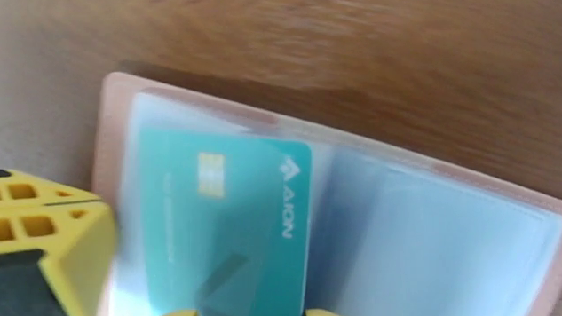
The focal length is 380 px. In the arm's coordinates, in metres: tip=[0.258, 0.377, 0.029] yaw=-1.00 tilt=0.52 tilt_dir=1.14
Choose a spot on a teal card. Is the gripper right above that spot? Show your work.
Teal card: at (215, 224)
Spot straight below the gripper: (271, 313)
Offset right in the picture ≈ -0.017 m
Offset up in the picture ≈ 0.023 m
Picture right, in the arm's axes = (cos(yaw), sin(yaw)) = (cos(-1.00), sin(-1.00)) = (0.540, -0.841)
Picture up, in the arm's axes = (-sin(yaw), cos(yaw)) = (0.841, 0.540)
Move = offset right × picture right + offset up × picture up = -0.017 × (0.540, -0.841) + 0.023 × (0.841, 0.540) = (0.010, 0.027) m
New position = tip + move = (0.258, 0.377) + (0.010, 0.027) = (0.268, 0.404) m
Distance to move = √(0.010² + 0.027²) = 0.029 m
Lined up (within 0.02 m)? 0.029 ≥ 0.02, so no
